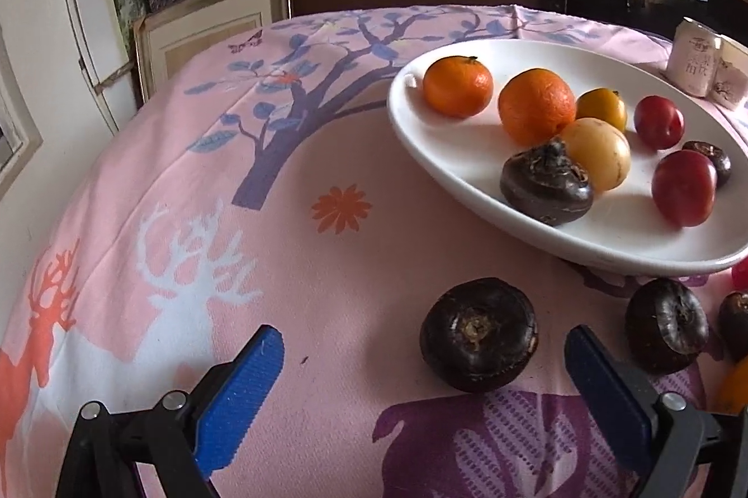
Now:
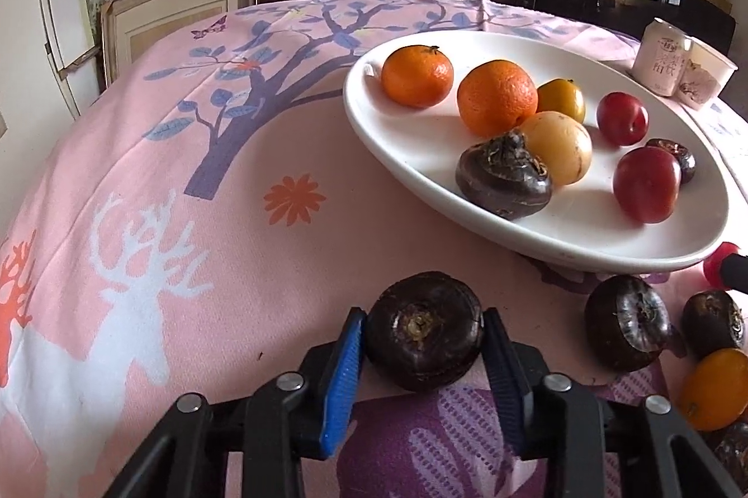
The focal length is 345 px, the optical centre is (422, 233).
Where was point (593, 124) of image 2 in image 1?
[631, 129]
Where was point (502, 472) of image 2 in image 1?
[543, 471]
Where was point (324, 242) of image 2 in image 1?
[373, 250]
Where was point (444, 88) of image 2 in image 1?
[484, 97]
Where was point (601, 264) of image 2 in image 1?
[642, 268]
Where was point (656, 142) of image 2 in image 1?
[692, 144]
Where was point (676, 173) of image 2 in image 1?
[712, 176]
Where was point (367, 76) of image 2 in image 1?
[409, 87]
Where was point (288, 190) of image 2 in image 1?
[336, 199]
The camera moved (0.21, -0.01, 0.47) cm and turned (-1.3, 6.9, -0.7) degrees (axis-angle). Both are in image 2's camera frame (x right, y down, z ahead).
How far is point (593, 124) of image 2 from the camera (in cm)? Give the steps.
In image 1: (631, 129)
Lens distortion: too large to triangulate
Depth by eye ≈ 23.3 cm
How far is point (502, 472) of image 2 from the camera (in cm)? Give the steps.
In image 1: (543, 471)
Lens distortion: too large to triangulate
Depth by eye ≈ 9.6 cm
